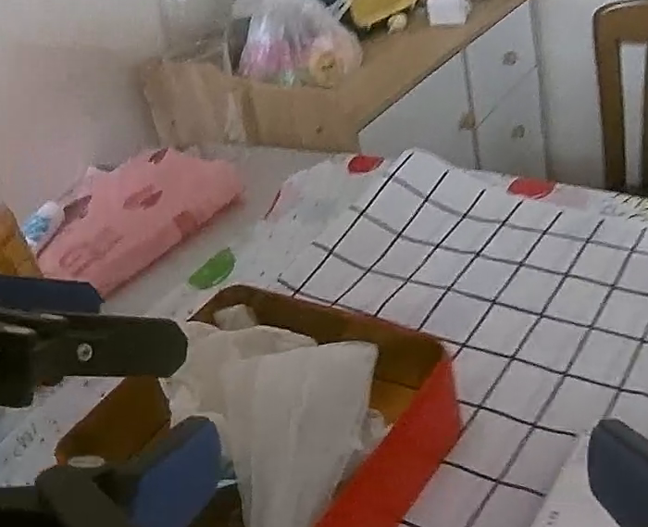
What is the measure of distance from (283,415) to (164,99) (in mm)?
663

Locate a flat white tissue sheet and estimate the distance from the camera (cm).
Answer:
(293,424), 34.7 cm

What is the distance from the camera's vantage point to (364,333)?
0.432 metres

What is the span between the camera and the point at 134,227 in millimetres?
696

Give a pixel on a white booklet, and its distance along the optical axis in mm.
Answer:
(562,526), 314 mm

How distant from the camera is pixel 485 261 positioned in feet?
1.782

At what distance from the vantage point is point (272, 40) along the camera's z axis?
835 mm

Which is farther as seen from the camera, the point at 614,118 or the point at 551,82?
the point at 551,82

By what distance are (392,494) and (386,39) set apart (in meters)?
0.795

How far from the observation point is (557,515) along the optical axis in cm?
32.1

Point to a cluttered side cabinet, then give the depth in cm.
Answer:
[423,61], 89.9 cm

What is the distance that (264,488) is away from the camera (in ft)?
1.071

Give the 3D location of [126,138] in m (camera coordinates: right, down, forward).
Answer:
(-0.283, -0.175, 0.943)

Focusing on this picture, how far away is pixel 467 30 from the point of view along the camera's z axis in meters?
0.979

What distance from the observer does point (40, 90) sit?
2.684 feet

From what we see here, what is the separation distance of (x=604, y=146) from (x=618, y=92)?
0.116 meters

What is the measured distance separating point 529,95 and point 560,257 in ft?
2.416

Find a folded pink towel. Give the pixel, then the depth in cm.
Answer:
(145,209), 72.4 cm

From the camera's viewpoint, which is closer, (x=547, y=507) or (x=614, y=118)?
(x=547, y=507)

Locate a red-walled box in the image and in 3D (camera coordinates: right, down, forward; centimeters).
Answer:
[414, 443], at (4.8, 9.8, 36.4)

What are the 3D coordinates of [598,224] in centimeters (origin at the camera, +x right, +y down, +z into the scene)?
(22.9, -3.3, 54.6)

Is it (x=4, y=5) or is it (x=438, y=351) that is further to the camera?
(x=4, y=5)
